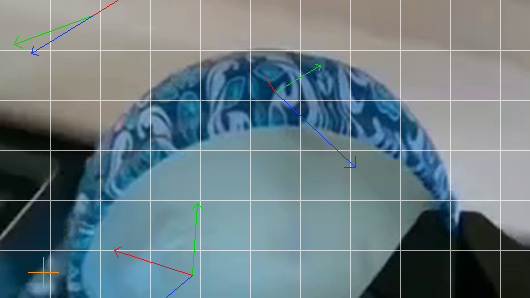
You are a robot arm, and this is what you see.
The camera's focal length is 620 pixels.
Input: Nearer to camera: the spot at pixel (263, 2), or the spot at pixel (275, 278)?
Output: the spot at pixel (275, 278)
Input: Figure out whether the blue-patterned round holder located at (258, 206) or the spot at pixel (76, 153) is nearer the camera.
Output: the blue-patterned round holder located at (258, 206)
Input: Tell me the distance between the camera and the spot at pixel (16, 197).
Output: 237 millimeters
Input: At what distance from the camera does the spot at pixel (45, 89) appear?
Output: 248 millimeters
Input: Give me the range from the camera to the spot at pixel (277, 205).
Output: 108 millimeters
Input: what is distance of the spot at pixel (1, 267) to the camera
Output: 225 millimeters
